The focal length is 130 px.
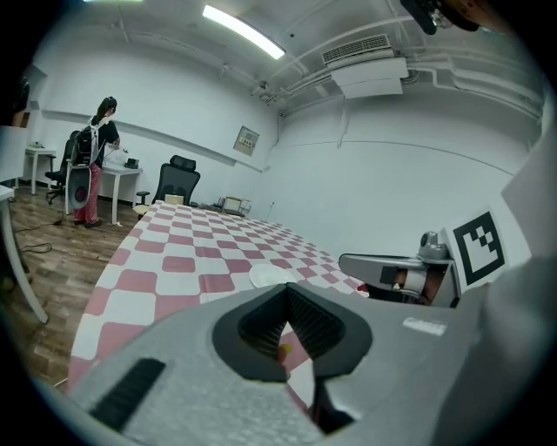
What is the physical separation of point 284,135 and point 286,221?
164.0 cm

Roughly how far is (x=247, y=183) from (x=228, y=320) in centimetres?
255.7

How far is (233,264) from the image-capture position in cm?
37.7

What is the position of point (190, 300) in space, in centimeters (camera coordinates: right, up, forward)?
(-17.5, -15.0, 20.0)

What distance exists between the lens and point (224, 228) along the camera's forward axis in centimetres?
61.4

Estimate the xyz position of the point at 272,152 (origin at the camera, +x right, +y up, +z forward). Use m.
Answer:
(-0.162, 1.329, 2.338)

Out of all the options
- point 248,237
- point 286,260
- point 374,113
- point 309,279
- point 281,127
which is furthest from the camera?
point 281,127

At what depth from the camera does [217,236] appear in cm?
50.5

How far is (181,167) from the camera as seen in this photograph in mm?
1199

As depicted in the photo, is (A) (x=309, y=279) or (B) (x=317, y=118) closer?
(A) (x=309, y=279)

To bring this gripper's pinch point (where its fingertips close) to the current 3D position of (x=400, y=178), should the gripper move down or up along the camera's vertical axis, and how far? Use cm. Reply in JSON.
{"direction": "up", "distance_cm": 47.8}

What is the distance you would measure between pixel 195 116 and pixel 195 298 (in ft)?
7.91

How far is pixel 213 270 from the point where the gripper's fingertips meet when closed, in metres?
0.28

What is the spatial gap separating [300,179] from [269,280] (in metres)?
1.69

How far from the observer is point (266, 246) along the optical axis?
1.942 ft

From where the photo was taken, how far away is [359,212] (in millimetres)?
1240

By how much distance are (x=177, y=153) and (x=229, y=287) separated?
2.29 meters

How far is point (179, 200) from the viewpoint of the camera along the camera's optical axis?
45.50 inches

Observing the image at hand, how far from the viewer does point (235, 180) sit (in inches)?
89.19

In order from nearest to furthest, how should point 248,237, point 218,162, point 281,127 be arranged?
point 248,237
point 218,162
point 281,127

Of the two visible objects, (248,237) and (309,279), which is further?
(248,237)

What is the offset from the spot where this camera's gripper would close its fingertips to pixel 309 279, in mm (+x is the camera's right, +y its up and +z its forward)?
(91, -148, 325)

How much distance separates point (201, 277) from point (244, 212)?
2.31 metres

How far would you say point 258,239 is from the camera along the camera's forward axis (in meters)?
0.64

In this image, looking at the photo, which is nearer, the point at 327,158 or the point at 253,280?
the point at 253,280

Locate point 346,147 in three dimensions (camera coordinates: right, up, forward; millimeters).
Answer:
(798, 910, 1377)

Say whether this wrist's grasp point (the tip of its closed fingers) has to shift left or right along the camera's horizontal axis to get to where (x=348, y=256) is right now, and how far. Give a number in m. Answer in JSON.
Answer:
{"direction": "right", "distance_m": 0.072}
